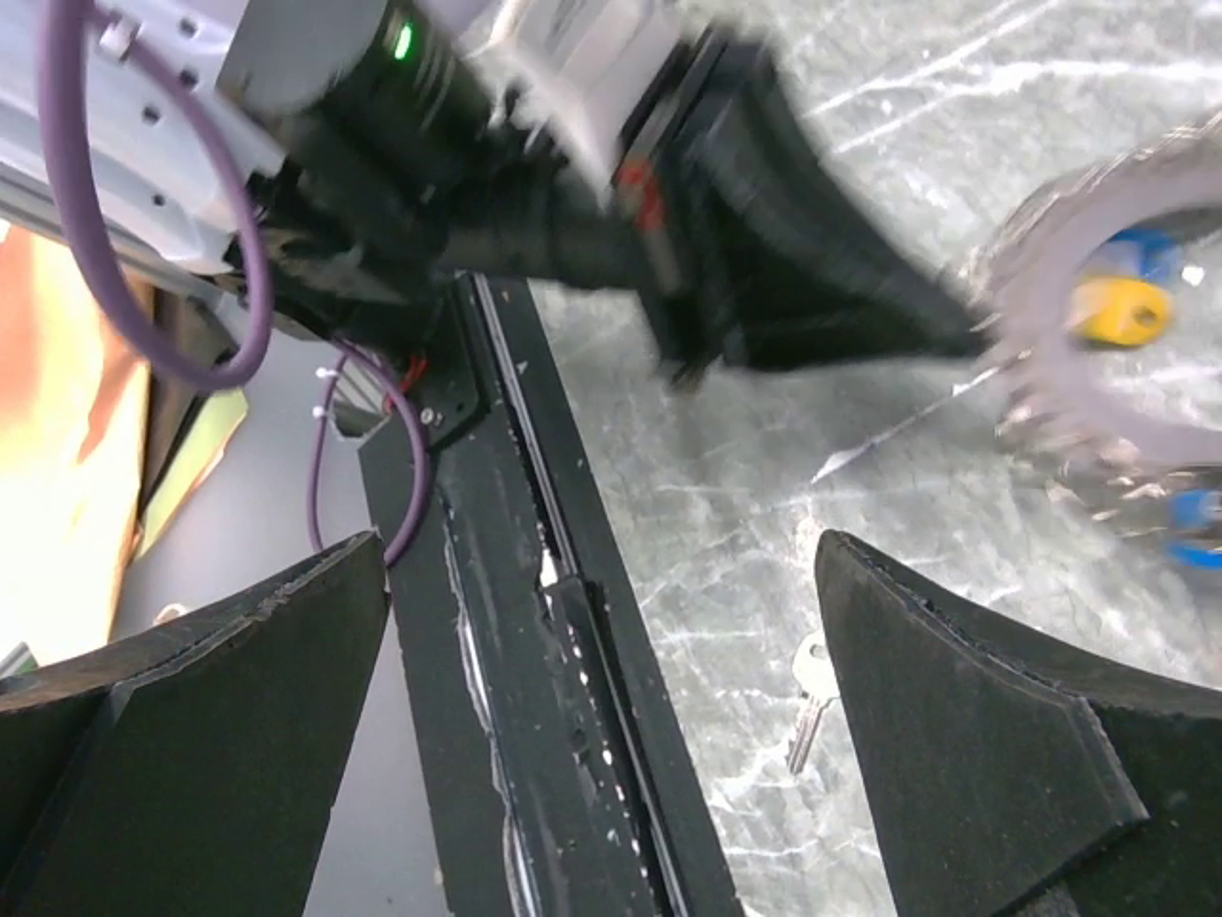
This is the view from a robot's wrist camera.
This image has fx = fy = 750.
Input: Trimming a strip off just one side edge, which side, left or right, would you crop to cut out the silver key at 812,663 but keep the yellow tag at 1121,310?
Output: left
Input: Seen from the camera, in which direction would pushing the silver key at 812,663 sideways first bring it nearer to the yellow tag at 1121,310: left or right?
Output: right
Input: With a dark bar growing down from the image's top, would the silver key at 812,663 stay uncovered longer than the yellow tag at 1121,310?
Output: yes
